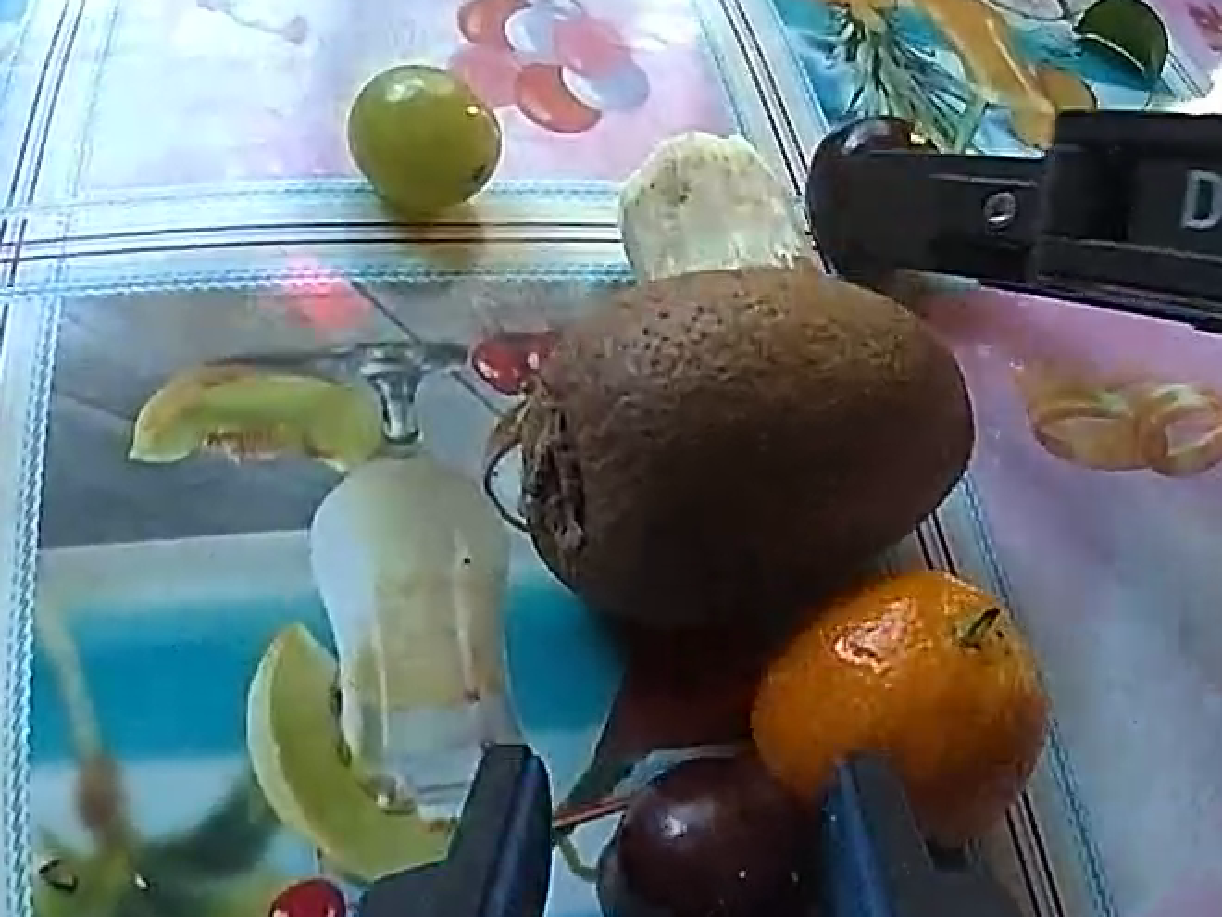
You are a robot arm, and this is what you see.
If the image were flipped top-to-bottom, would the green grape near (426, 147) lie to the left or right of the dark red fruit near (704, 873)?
left
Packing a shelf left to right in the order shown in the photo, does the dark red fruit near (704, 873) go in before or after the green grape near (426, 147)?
after
